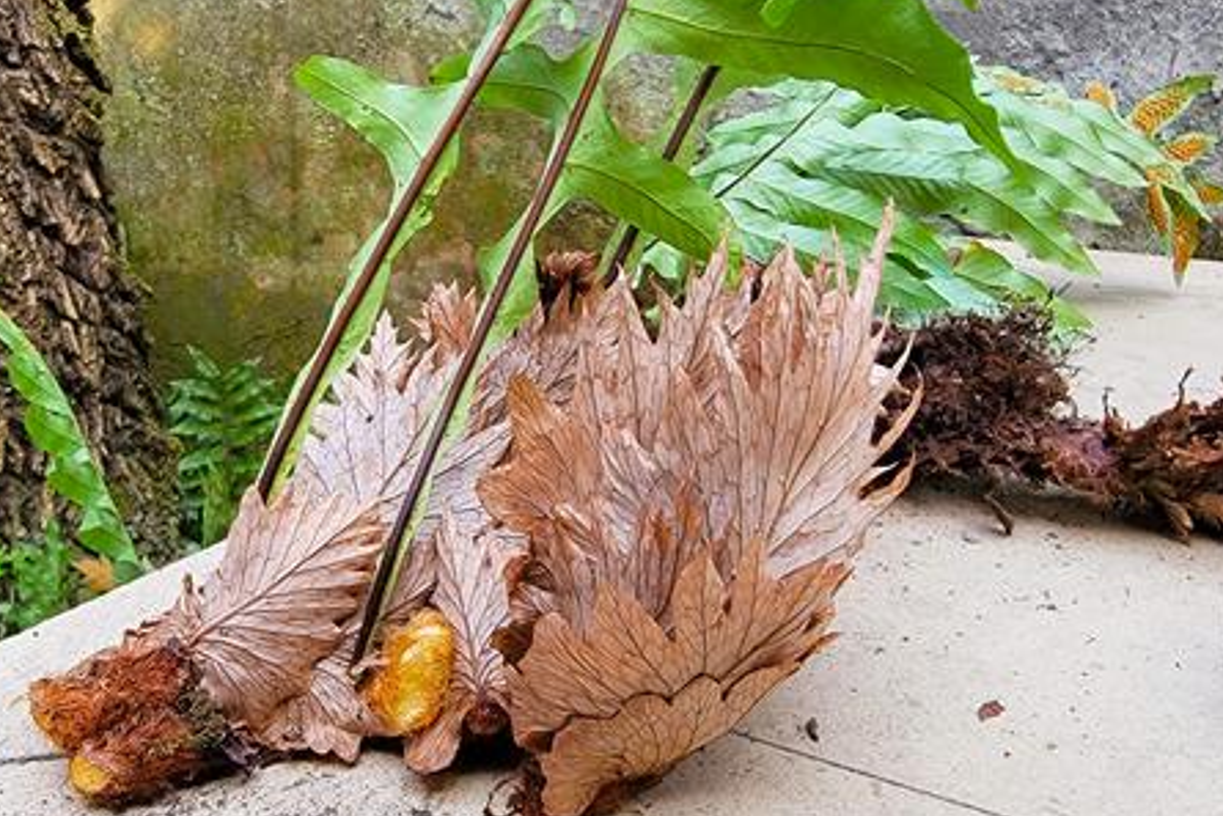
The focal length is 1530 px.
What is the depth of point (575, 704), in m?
0.611
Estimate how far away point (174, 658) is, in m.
0.662
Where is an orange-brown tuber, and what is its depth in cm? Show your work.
Location: (413, 674)
Edge pixels: (391, 732), (435, 611)
Size in the image = √((435 − 391)² + (732 − 611)²) = 129 px
Real size ≈ 5.6 cm
Distance = focal length × real size ÷ size in the image = 1530 × 5.6 ÷ 129 = 66.4 cm
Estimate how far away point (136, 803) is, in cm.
64.7
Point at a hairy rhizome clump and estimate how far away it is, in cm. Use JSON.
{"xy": [1177, 446], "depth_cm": 92.9}
